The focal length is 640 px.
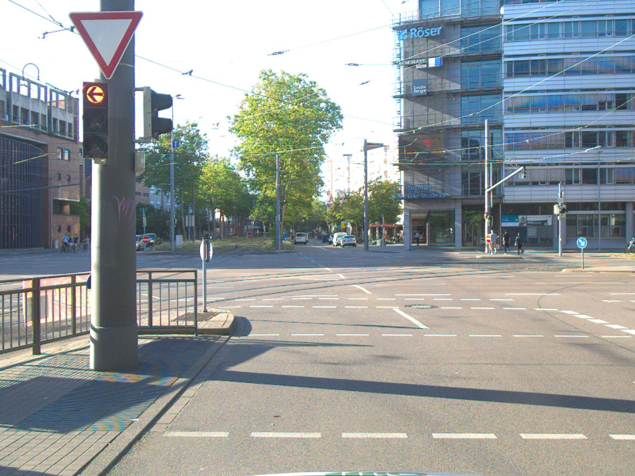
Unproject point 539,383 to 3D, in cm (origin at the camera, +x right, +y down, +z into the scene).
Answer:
(236, 147, 674)

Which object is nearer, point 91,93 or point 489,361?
point 91,93

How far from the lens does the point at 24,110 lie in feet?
261

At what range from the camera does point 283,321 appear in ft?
38.1

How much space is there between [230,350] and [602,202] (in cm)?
5813

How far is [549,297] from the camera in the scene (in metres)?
16.0

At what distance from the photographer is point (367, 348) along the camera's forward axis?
8.81 meters

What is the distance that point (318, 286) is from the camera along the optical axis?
1985 cm

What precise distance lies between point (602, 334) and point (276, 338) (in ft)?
17.3

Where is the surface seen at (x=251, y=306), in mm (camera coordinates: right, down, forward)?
(-1433, 1436, 14120)

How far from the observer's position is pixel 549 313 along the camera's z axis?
12.9 m

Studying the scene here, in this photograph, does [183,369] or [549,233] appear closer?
[183,369]

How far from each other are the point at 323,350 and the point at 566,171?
56.0 metres

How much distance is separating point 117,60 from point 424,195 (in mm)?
56345

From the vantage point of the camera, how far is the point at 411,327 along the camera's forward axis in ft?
35.8

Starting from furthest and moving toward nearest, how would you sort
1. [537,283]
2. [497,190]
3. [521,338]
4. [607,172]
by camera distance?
[497,190] → [607,172] → [537,283] → [521,338]

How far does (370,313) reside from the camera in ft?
42.0

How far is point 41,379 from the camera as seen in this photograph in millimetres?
7017

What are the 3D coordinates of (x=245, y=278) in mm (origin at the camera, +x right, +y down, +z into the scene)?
(-2671, 1438, 23942)

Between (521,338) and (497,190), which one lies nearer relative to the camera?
(521,338)

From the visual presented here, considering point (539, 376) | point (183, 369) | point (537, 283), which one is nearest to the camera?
point (539, 376)

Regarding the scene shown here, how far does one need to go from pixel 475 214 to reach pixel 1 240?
50.8 metres

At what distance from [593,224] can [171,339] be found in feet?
189
